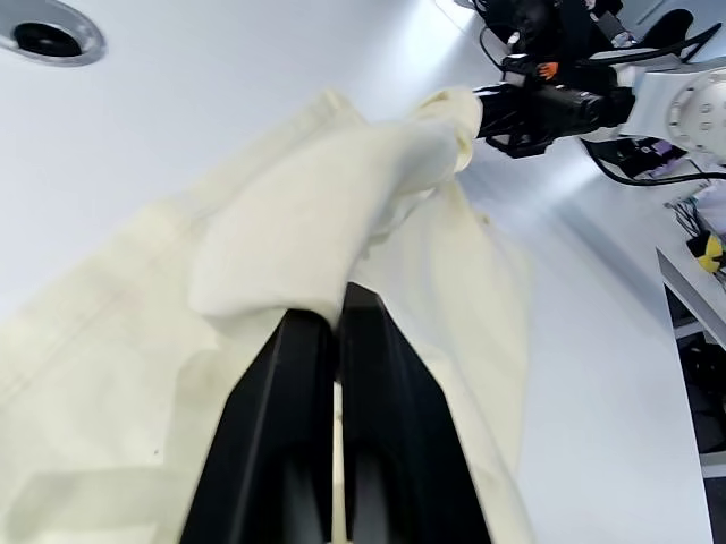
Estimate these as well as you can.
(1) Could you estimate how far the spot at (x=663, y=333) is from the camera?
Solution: Roughly 0.396 m.
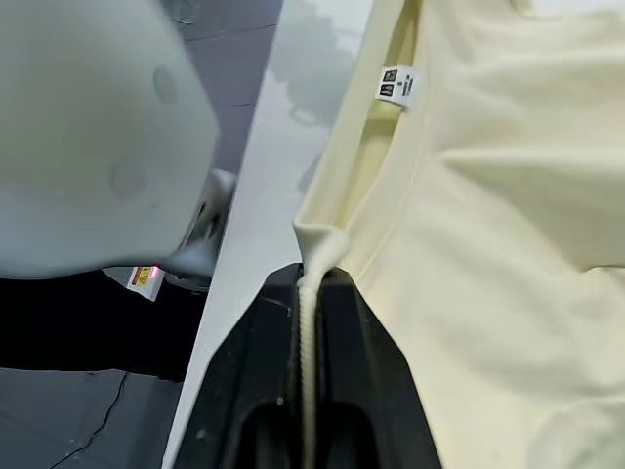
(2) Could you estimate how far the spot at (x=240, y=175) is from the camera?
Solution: Roughly 0.264 m.
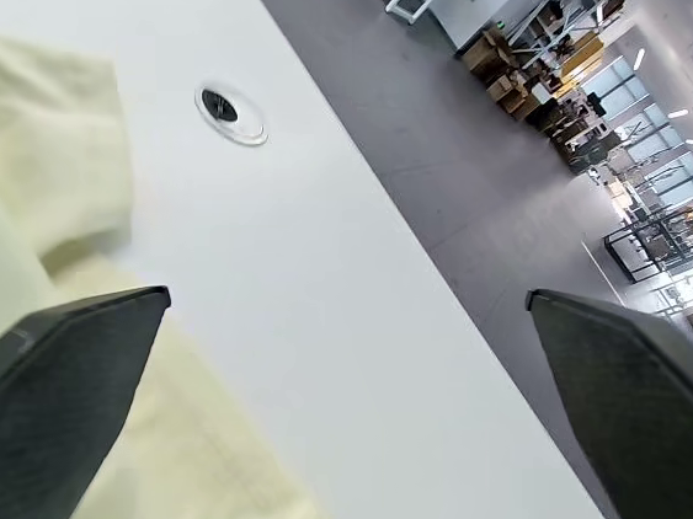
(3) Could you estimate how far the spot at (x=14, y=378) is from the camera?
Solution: Roughly 0.054 m.
